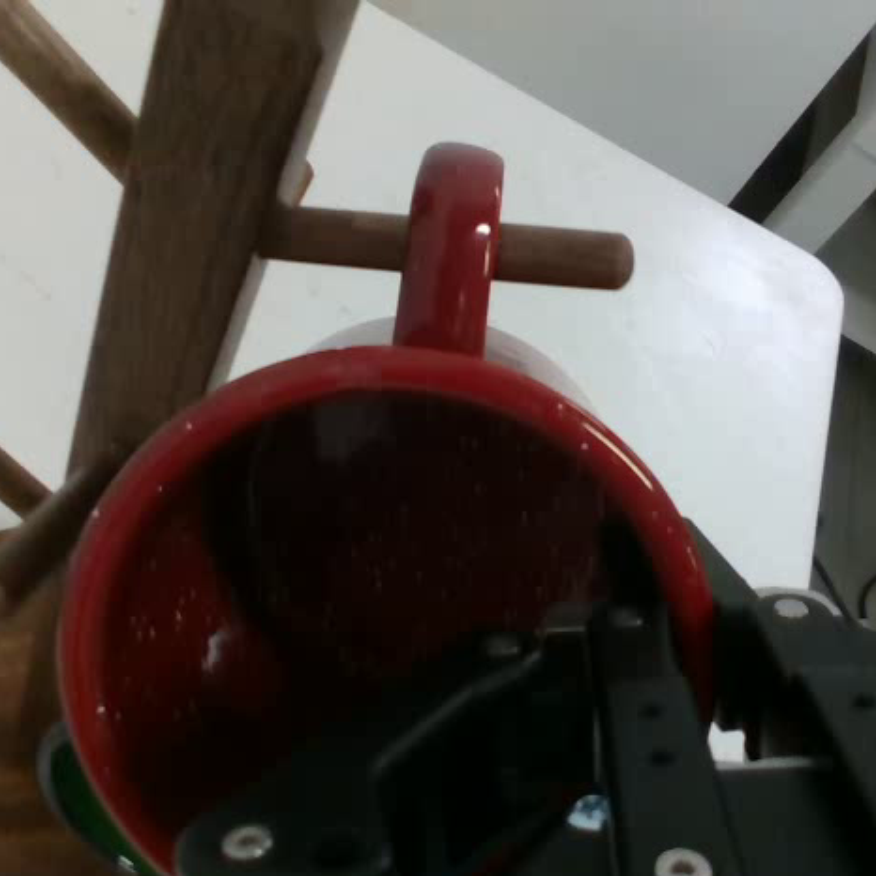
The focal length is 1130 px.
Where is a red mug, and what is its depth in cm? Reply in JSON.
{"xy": [352, 508], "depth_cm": 22.0}
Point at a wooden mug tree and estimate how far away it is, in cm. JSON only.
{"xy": [211, 168], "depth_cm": 17.3}
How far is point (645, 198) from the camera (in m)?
0.676
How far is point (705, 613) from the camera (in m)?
0.159
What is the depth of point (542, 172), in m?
0.651
